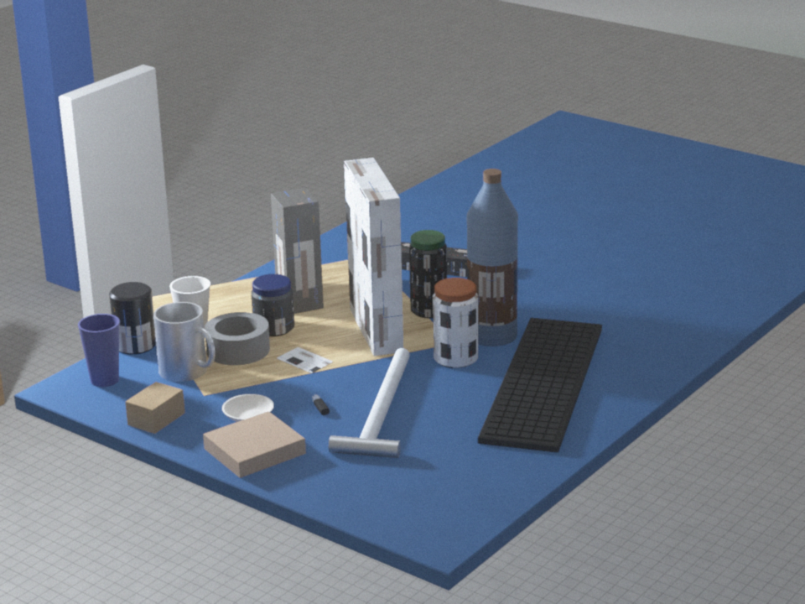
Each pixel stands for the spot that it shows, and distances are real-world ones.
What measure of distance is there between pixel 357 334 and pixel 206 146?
3.56 m

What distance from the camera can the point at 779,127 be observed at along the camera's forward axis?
666.3 cm

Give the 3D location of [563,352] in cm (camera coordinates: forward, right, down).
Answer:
(306.1, 27.6, 8.7)

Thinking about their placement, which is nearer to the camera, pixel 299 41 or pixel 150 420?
pixel 150 420

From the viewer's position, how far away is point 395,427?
2878mm

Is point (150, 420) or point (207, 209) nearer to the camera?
point (150, 420)

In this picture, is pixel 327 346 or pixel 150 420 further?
pixel 327 346

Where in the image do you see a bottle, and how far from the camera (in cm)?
(494, 261), 305.3 cm

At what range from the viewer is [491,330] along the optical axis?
10.209ft

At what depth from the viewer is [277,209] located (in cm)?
319.3

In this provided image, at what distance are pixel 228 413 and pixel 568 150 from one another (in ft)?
4.41

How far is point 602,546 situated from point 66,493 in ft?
4.40

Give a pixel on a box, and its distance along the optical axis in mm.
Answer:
(298,246), 3202 mm

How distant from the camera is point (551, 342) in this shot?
3096 millimetres

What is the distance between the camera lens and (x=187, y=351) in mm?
3010

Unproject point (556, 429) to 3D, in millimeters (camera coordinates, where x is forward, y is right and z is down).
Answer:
(2826, 244, 203)

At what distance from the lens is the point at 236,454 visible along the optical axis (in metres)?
2.76

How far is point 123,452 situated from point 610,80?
4.65 metres

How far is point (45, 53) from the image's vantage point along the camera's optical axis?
17.010ft
